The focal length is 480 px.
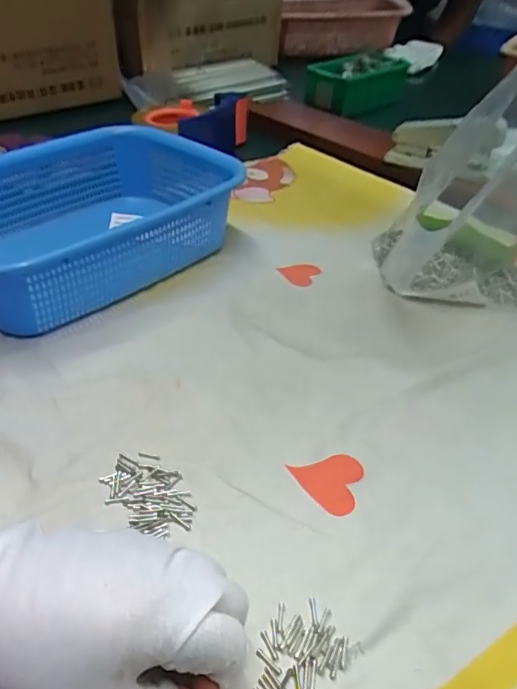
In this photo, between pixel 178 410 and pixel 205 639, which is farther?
pixel 178 410

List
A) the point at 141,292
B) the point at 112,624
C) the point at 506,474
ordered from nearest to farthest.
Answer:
the point at 112,624, the point at 506,474, the point at 141,292

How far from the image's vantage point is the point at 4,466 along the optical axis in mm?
282

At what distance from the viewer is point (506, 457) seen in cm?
32.6

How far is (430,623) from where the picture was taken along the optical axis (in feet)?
0.754

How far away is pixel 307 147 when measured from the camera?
0.754 m

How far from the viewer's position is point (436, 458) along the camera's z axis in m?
0.322

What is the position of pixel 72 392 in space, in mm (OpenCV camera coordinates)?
(-138, 36, 341)

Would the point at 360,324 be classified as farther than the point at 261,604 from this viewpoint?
Yes

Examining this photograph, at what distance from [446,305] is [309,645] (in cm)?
34.2

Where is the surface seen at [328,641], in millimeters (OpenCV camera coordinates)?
(34, 146, 217)

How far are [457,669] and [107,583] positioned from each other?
170mm

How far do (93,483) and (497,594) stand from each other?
0.775 feet

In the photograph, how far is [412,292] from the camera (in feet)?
1.573

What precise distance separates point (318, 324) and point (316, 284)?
6.8 centimetres

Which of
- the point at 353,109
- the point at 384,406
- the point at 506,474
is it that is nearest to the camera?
the point at 506,474

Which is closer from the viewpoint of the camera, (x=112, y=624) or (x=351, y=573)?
(x=112, y=624)

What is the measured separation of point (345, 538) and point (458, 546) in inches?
2.48

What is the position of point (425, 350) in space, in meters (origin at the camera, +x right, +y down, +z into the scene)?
(0.130, 0.011, 0.413)

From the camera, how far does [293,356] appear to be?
1.284 feet

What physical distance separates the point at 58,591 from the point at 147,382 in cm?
20.8

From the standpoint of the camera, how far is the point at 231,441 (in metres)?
0.318

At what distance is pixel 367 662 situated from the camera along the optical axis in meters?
0.212
